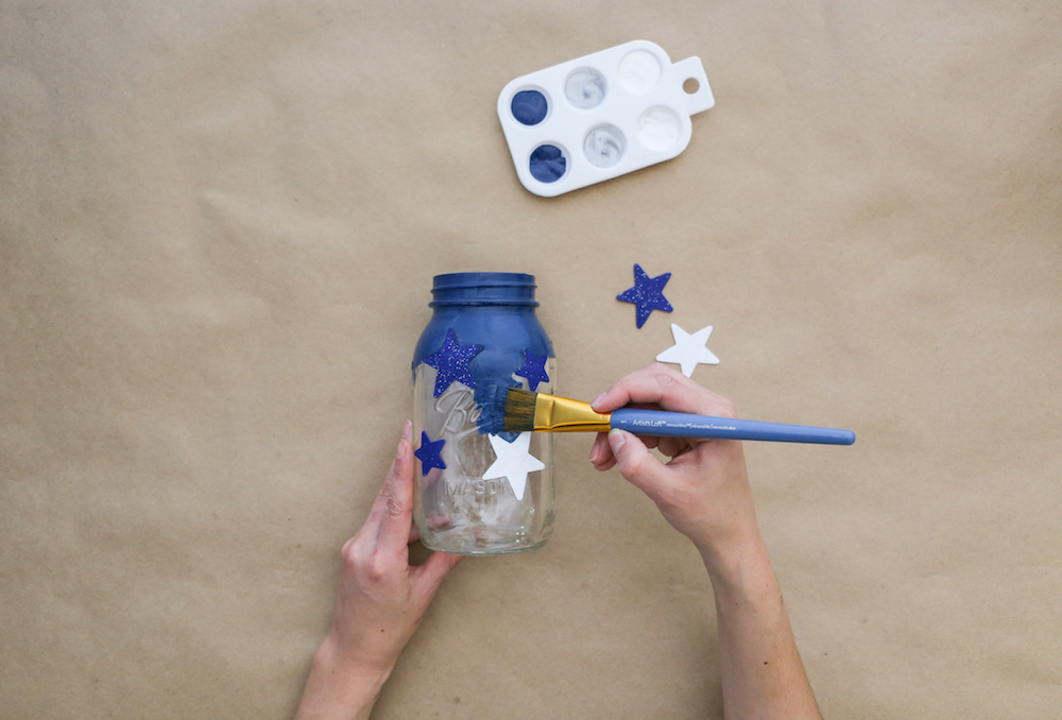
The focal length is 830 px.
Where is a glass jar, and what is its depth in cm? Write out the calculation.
Location: (447, 415)
Edges: (479, 273), (481, 553)
Span in pixels = sqrt((481 - 479)^2 + (553 - 273)^2) = 280 px
True span: about 17.7 cm
Depth = focal length * true span / span in pixels = 830 * 17.7 / 280 = 52.5 cm
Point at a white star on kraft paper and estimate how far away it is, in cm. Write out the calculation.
Location: (688, 349)
Edges: (656, 356), (711, 350)
Span in pixels = sqrt((711 - 656)^2 + (356 - 350)^2) = 55 px
True span: about 3.8 cm
Depth = focal length * true span / span in pixels = 830 * 3.8 / 55 = 57.3 cm
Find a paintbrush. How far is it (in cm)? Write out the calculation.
Location: (632, 421)
Edges: (476, 401), (855, 440)
Span in pixels = sqrt((855 - 476)^2 + (440 - 401)^2) = 381 px
True span: about 21.7 cm
Depth = focal length * true span / span in pixels = 830 * 21.7 / 381 = 47.3 cm
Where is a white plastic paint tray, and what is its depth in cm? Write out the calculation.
Location: (600, 115)
Edges: (509, 144), (706, 81)
Span in pixels = sqrt((706 - 509)^2 + (144 - 81)^2) = 207 px
True span: about 14.4 cm
Depth = focal length * true span / span in pixels = 830 * 14.4 / 207 = 57.7 cm
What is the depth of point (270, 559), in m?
0.573
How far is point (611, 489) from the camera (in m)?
0.582
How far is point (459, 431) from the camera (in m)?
0.531
